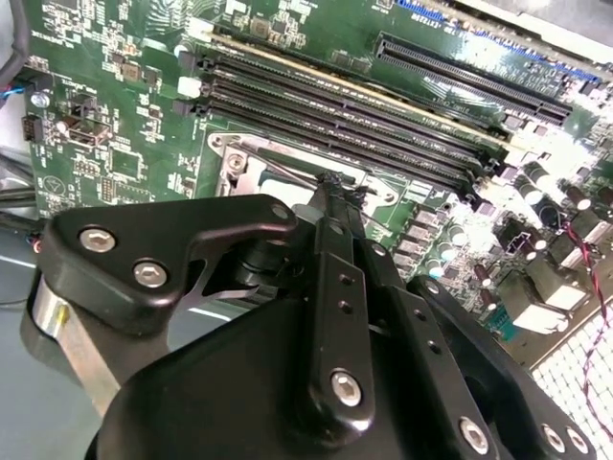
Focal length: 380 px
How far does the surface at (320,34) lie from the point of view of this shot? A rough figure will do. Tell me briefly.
16 centimeters.
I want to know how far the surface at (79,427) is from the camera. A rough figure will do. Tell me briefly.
The surface at (79,427) sits about 18 centimeters away.
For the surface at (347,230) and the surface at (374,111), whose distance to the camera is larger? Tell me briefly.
That's the surface at (374,111).
